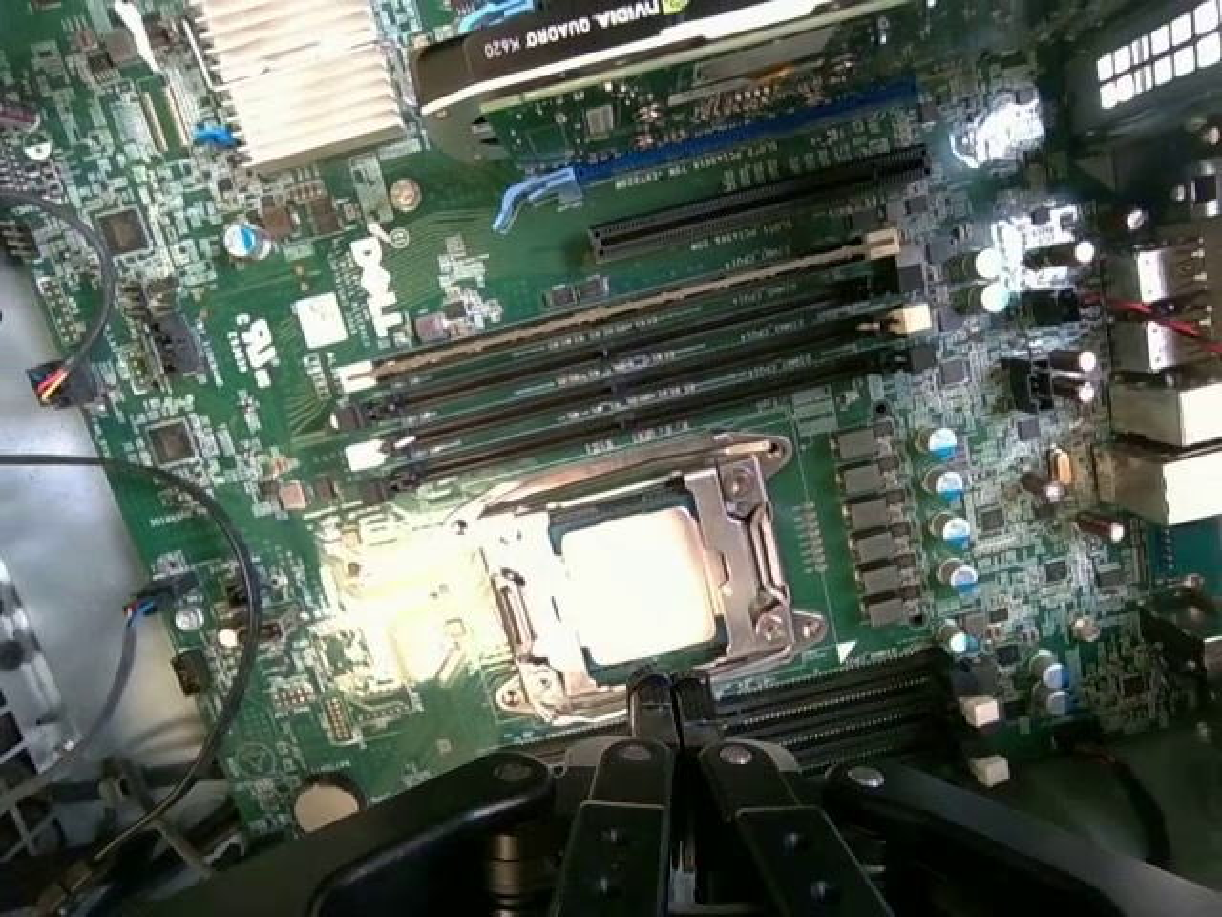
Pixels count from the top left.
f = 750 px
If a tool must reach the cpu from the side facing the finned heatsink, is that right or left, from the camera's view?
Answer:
left
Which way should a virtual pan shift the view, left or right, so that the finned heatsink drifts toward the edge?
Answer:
right
